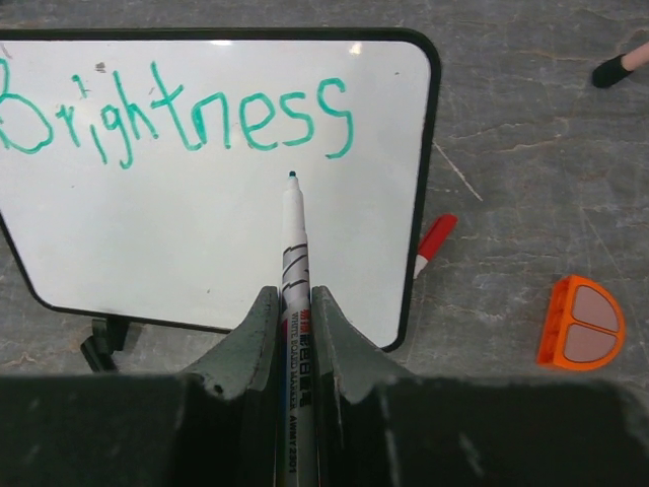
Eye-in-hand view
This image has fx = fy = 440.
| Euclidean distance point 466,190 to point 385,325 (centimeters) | 14.0 |
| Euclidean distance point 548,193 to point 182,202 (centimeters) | 28.4 |
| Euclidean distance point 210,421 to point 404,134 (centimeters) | 21.8 |
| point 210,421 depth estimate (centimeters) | 3.5 |
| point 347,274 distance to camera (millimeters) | 286 |
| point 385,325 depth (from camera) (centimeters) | 30.4 |
